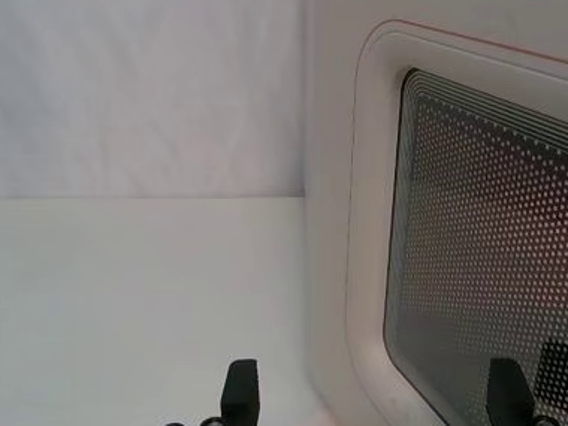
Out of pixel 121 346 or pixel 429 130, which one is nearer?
pixel 429 130

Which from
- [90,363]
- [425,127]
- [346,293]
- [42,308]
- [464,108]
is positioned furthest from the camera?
[42,308]

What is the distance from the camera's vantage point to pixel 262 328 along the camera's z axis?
1.316 ft

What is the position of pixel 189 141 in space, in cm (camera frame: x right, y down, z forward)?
(-8.8, -6.8, 56.5)

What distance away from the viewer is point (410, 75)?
205 mm

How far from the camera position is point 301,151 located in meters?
0.571

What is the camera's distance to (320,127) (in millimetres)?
254

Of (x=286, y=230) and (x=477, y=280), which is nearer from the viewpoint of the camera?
(x=477, y=280)

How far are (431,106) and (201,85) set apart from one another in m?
0.371

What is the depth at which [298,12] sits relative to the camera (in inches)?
20.14

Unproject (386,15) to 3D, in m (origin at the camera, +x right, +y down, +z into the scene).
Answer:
(0.035, -0.067, 0.197)

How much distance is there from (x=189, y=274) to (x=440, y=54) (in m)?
0.324

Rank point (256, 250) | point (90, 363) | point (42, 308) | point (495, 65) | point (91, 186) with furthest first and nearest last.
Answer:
point (91, 186)
point (256, 250)
point (42, 308)
point (90, 363)
point (495, 65)

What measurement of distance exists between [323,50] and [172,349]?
22.7 centimetres

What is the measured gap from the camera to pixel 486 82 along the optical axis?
0.538ft

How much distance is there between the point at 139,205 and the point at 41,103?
0.125 meters

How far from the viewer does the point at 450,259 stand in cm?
20.7

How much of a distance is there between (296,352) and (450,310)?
18.1 centimetres

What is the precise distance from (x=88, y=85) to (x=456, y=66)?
0.434 m

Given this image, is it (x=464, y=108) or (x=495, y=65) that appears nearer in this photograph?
(x=495, y=65)

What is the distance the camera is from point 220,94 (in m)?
0.546

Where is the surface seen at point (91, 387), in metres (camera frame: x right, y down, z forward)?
(-0.109, 0.100, 0.357)

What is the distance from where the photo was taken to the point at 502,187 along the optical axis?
0.175 m
